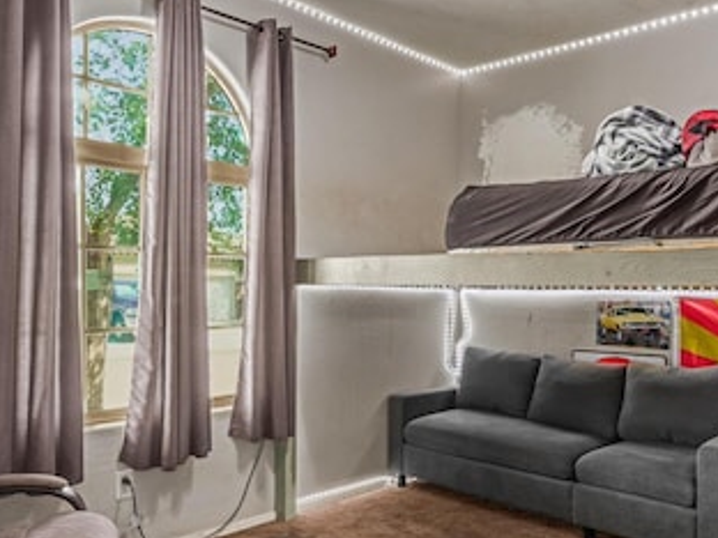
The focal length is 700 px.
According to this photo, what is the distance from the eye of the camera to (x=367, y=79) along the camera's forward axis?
4.40m

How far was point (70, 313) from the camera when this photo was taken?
9.51 feet

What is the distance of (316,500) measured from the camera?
4026mm

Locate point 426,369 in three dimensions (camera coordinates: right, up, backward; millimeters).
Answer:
(478, -698, -4796)

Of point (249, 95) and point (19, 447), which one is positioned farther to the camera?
point (249, 95)

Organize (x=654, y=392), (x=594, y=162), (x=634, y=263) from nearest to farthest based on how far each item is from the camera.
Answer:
(x=634, y=263)
(x=594, y=162)
(x=654, y=392)

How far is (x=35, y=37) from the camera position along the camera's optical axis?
2.87 m

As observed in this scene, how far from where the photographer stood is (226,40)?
368cm

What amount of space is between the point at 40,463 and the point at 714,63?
3902 mm

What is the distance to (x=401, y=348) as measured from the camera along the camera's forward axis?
457 centimetres

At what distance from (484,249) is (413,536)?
1521 millimetres

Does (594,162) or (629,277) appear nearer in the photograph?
(629,277)

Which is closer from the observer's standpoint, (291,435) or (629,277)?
(629,277)

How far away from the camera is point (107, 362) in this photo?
3345mm

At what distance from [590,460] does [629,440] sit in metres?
0.37

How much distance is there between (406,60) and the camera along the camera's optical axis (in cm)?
468

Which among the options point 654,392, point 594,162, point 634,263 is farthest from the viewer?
point 654,392

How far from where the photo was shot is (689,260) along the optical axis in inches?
92.3

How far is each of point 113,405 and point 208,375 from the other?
1.52 ft

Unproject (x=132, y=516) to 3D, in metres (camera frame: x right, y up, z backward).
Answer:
(-1.02, -1.13, -3.21)

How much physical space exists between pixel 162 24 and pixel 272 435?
2046mm

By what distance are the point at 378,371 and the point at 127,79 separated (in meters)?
2.20

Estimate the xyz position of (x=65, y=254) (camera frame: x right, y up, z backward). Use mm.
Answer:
(-1173, 54, -2905)
